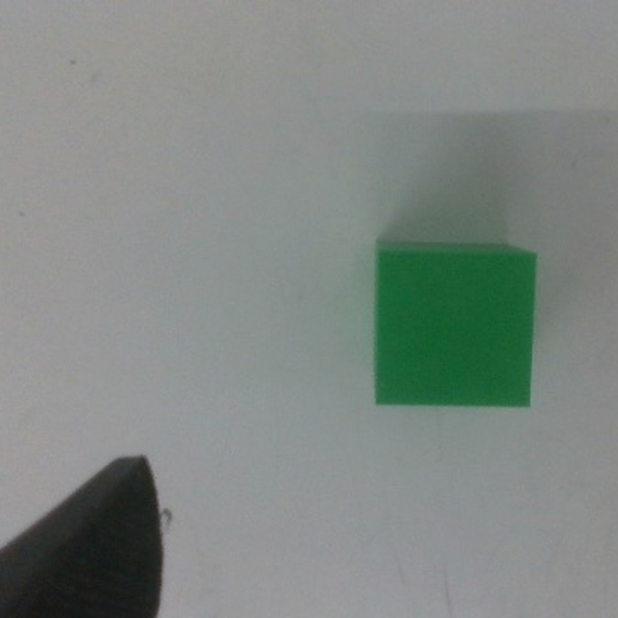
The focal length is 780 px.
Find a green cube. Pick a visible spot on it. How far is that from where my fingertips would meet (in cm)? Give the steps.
Where the fingertips would meet: pixel (403, 512), depth ≈ 11.9 cm
Green cube: pixel (455, 289), depth ≈ 23.8 cm
Forward = object depth - fingertip depth = 23.8 - 11.9 = 11.9 cm
Right of the fingertips ≈ 2.0 cm
Down from the fingertips ≈ -3.7 cm
Total distance = sqrt(forward^2 + right^2 + down^2) = sqrt(11.9^2 + 2.0^2 + (-3.7)^2) = 12.6 cm
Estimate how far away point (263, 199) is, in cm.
28.2
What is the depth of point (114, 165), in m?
0.278
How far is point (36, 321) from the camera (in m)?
0.284
